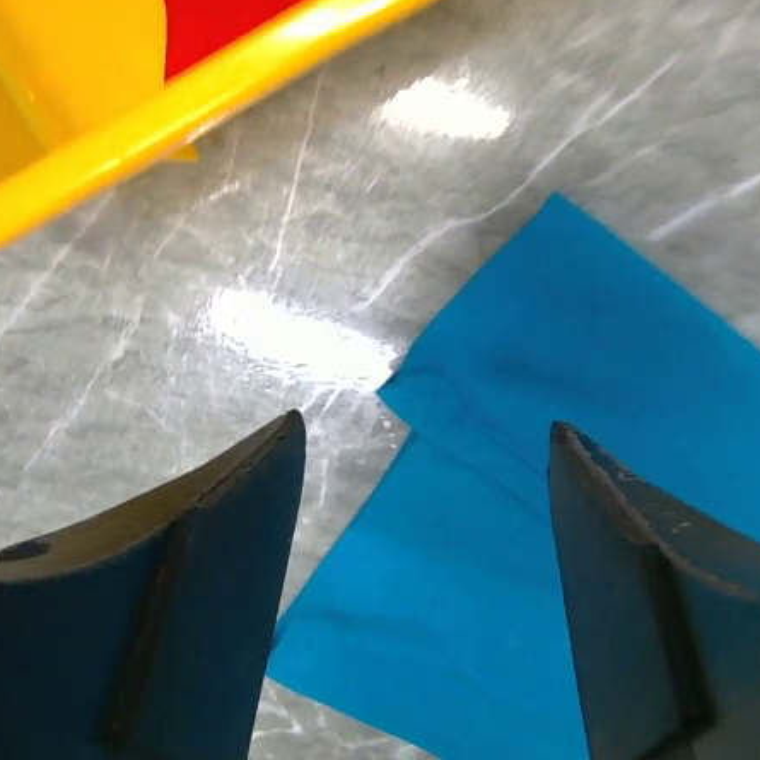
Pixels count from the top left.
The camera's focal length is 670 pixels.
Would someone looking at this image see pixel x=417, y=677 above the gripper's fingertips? No.
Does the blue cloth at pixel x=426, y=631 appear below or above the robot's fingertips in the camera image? Below.
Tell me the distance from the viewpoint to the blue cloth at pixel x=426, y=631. 27 cm.
